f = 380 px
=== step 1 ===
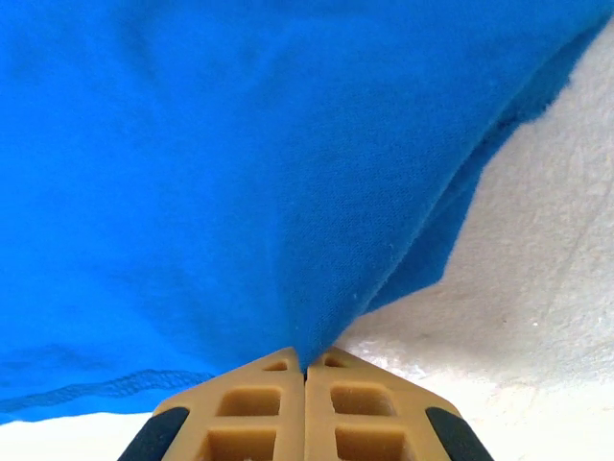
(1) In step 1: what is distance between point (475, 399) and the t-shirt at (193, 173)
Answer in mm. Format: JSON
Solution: {"result_mm": 102}
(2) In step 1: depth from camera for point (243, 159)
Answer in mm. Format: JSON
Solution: {"result_mm": 105}
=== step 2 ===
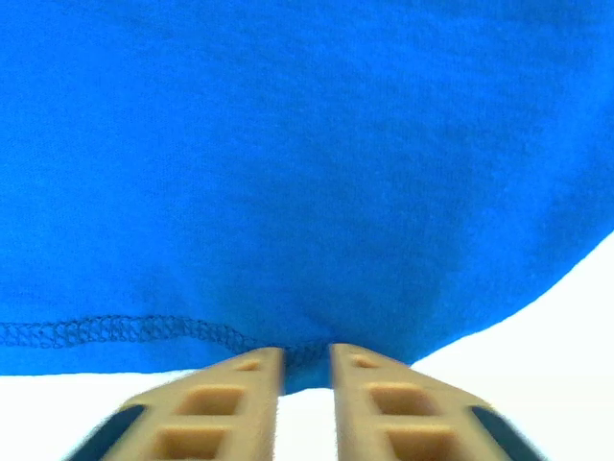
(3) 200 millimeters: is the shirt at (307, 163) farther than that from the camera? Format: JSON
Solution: {"result": false}
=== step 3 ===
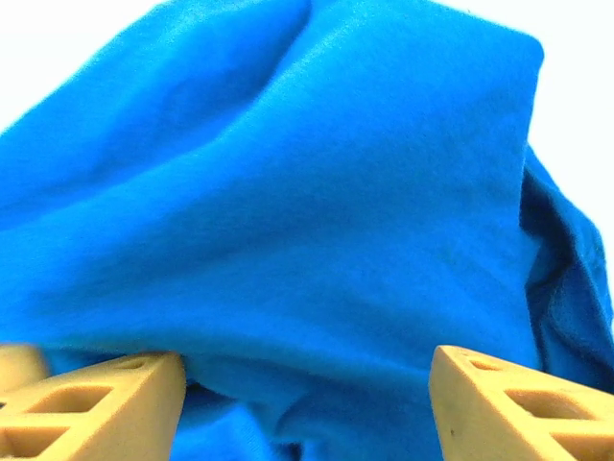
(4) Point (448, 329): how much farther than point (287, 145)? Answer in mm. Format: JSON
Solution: {"result_mm": 32}
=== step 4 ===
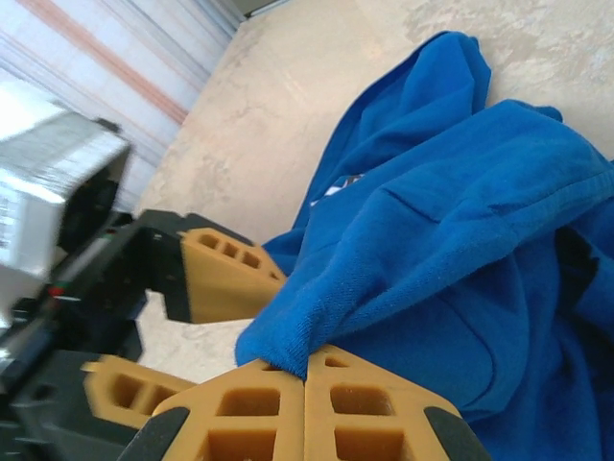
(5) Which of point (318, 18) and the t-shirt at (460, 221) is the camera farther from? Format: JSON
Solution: {"result": "point (318, 18)"}
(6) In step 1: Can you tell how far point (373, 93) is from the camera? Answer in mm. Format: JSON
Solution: {"result_mm": 91}
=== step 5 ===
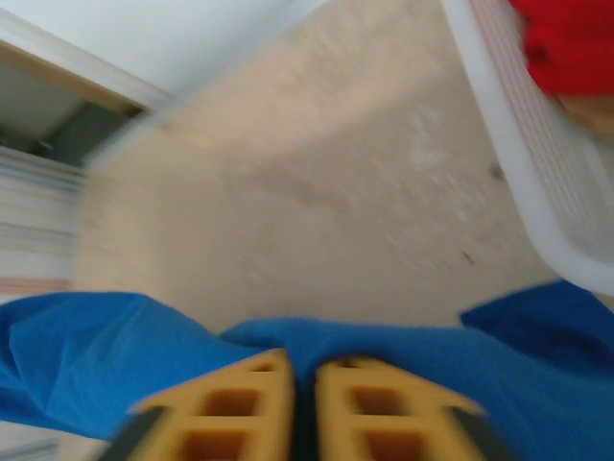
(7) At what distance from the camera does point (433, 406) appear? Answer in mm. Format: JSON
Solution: {"result_mm": 64}
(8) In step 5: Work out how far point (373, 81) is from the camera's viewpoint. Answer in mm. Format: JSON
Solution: {"result_mm": 384}
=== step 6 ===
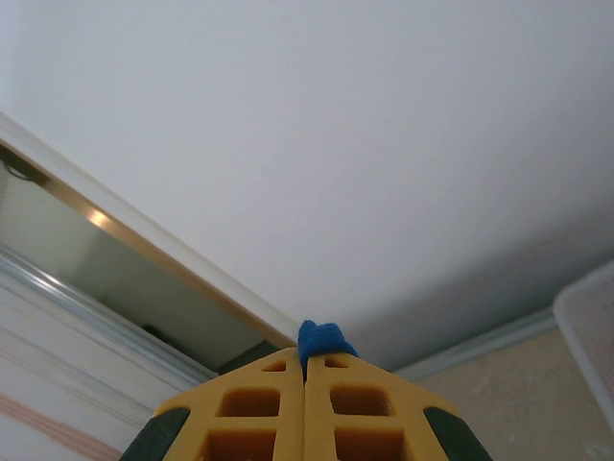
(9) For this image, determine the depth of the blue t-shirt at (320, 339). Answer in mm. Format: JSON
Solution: {"result_mm": 84}
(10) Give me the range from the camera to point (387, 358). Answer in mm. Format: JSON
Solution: {"result_mm": 950}
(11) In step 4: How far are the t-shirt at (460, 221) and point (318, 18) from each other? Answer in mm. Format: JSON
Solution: {"result_mm": 564}
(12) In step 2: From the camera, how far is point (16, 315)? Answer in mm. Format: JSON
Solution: {"result_mm": 96}
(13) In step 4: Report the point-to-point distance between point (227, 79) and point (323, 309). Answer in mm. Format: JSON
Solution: {"result_mm": 694}
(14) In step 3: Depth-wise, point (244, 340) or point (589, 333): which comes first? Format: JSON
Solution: {"result": "point (244, 340)"}
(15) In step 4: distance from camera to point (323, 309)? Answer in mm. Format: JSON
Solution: {"result_mm": 86}
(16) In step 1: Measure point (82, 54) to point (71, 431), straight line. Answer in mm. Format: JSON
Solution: {"result_mm": 148}
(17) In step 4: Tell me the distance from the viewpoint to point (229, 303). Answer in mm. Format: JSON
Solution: {"result_mm": 201}
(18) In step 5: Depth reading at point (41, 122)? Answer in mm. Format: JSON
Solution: {"result_mm": 3021}
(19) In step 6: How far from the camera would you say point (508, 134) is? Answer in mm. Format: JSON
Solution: {"result_mm": 558}
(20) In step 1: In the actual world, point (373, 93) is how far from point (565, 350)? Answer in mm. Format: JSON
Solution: {"result_mm": 80}
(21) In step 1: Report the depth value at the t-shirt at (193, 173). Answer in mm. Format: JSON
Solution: {"result_mm": 110}
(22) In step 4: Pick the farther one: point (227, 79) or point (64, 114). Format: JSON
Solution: {"result": "point (227, 79)"}
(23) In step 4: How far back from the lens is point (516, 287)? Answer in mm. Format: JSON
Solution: {"result_mm": 155}
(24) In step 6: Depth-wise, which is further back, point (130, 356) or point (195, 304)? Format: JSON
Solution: {"result": "point (195, 304)"}
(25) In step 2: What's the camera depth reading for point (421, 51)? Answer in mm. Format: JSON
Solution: {"result_mm": 100}
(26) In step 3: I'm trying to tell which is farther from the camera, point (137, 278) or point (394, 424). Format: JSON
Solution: {"result": "point (394, 424)"}
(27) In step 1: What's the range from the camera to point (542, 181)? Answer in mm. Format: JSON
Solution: {"result_mm": 86}
